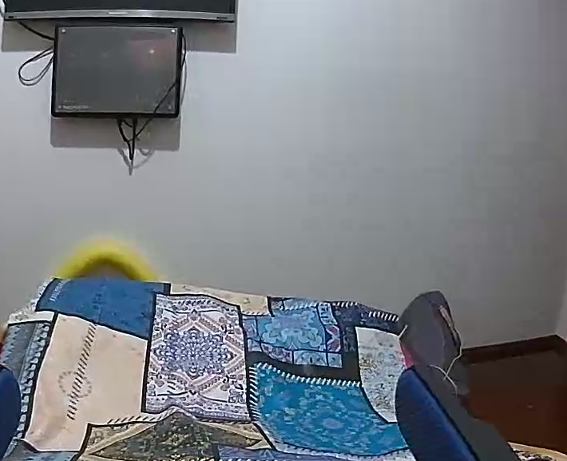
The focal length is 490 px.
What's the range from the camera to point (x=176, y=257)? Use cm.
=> 161
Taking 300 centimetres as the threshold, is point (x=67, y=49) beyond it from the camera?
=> No
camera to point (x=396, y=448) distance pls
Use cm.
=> 66
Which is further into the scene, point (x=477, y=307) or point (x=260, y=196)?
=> point (x=477, y=307)
